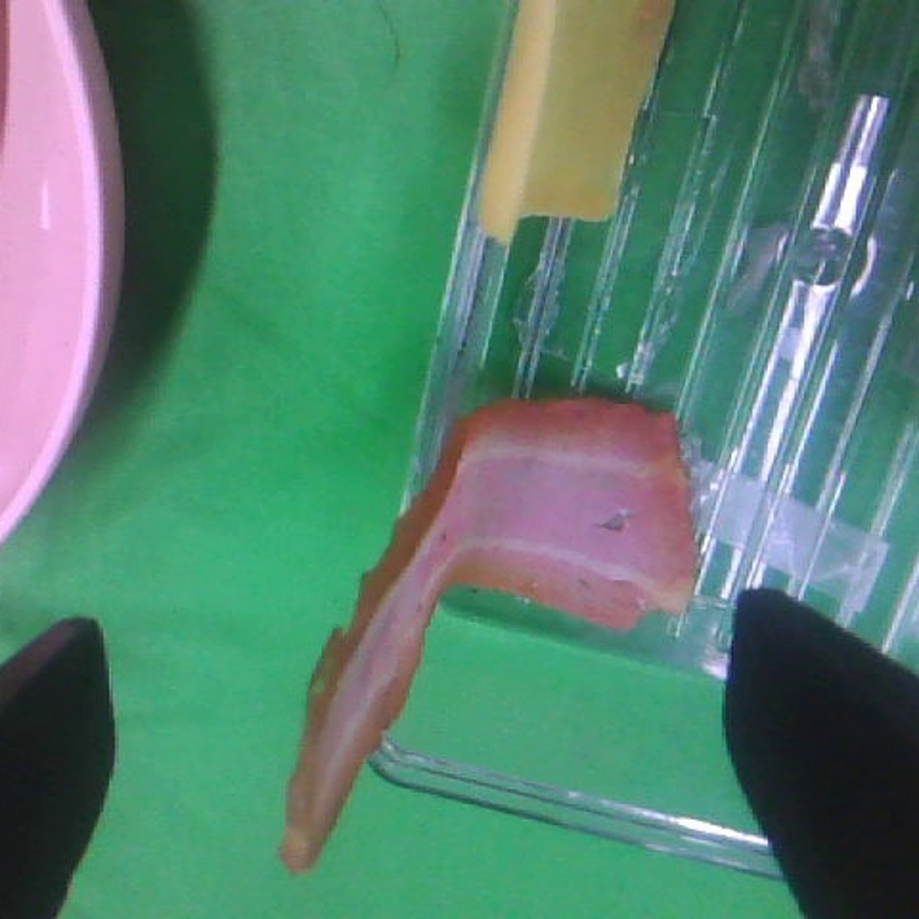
| EE-frame delta to the food tray at [793, 286] | right 7.9 cm, then up 3.0 cm, then forward 8.4 cm |
| distance, fingertips to the cheese slice at [577, 46] | 8.8 cm |
